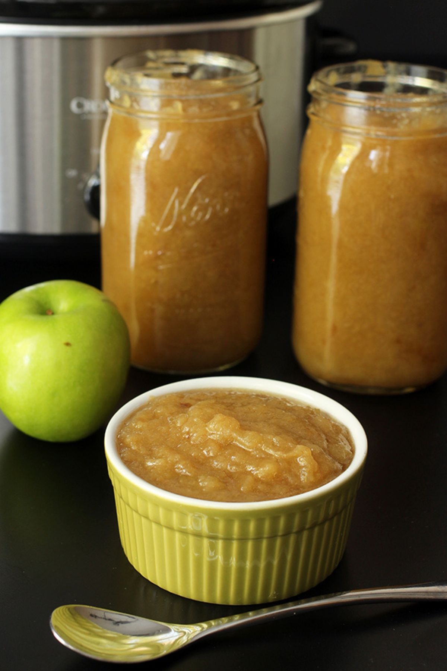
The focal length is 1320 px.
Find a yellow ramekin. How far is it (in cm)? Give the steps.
Location: (235, 529)
Opposite edges: (119, 526), (352, 513)
Size in the image = √((352 − 119)² + (526 − 513)²) = 233 px
Real size ≈ 9.3 cm
Distance = focal length × real size ÷ size in the image = 1320 × 9.3 ÷ 233 = 52.7 cm
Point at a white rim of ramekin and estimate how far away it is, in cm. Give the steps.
Location: (243, 386)
Opposite edges: (104, 440), (365, 436)
Size in the image = √((365 − 104)² + (440 − 436)²) = 261 px
Real size ≈ 11.2 cm
Distance = focal length × real size ÷ size in the image = 1320 × 11.2 ÷ 261 = 56.6 cm
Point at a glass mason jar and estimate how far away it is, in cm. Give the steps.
Location: (183, 208)
Opposite edges: (181, 52), (189, 372)
Size in the image = √((189 − 181)² + (372 − 52)²) = 320 px
Real size ≈ 16.1 cm
Distance = focal length × real size ÷ size in the image = 1320 × 16.1 ÷ 320 = 66.4 cm
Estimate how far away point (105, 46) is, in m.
0.686
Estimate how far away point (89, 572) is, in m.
0.550
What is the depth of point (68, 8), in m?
0.675
